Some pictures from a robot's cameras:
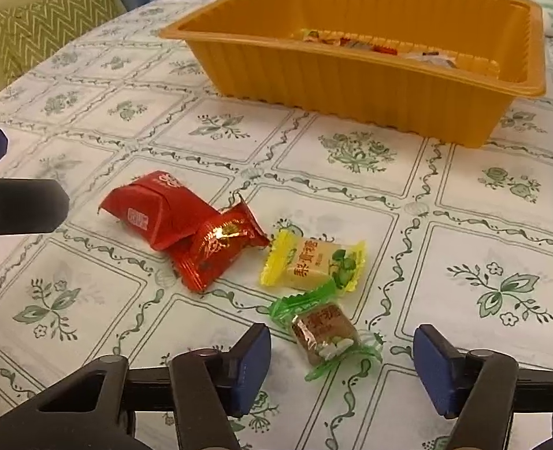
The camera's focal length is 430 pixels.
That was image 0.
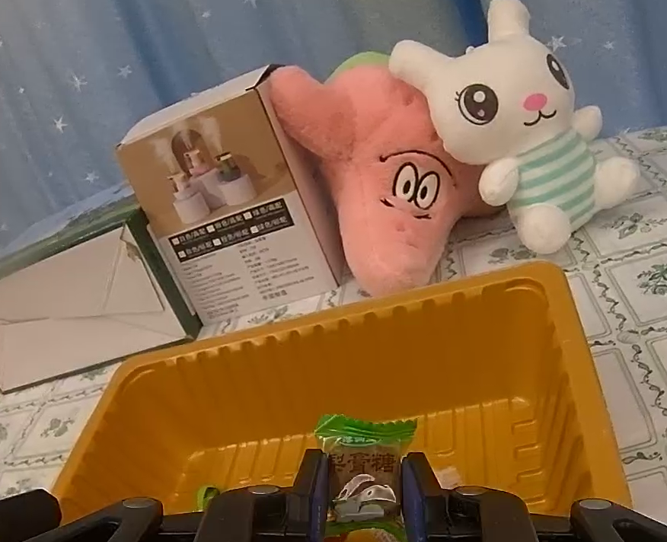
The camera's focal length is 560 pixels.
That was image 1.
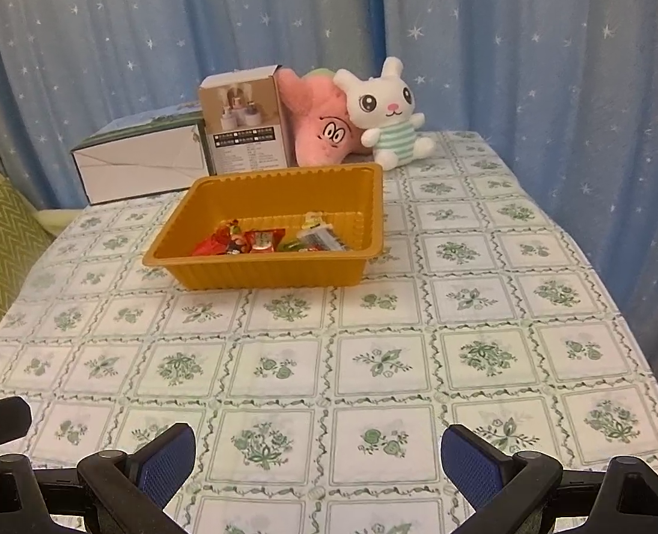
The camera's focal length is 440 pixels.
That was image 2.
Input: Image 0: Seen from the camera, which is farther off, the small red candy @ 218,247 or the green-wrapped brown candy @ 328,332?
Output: the small red candy
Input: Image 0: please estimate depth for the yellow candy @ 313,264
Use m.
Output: 0.190 m
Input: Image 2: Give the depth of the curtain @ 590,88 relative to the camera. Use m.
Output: 0.797 m
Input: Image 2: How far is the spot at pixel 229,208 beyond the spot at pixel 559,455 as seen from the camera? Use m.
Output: 0.357 m
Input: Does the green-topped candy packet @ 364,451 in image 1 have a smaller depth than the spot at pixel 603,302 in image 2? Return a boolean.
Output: true
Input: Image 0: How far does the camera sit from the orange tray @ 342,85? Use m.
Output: 0.273 m
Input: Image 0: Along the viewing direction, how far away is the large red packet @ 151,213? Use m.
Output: 0.214 m
